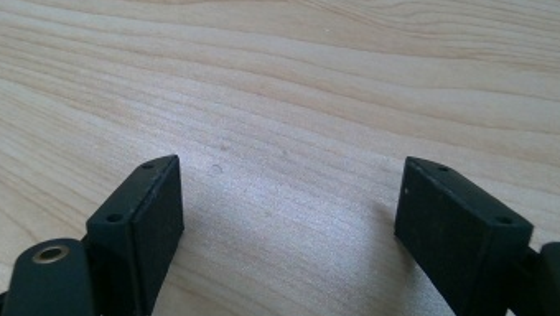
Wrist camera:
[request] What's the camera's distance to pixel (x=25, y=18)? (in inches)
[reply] Pixel (x=25, y=18) sits about 5.7in away.
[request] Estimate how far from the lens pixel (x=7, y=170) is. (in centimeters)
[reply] I'd say 11.0cm.
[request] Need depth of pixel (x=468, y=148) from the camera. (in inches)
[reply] The camera is 4.8in from pixel (x=468, y=148).
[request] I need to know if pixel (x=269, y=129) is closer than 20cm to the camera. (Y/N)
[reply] Y
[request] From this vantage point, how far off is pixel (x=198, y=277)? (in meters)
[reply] 0.097m or so.
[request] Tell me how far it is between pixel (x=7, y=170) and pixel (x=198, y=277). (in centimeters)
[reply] They're about 7.3cm apart.
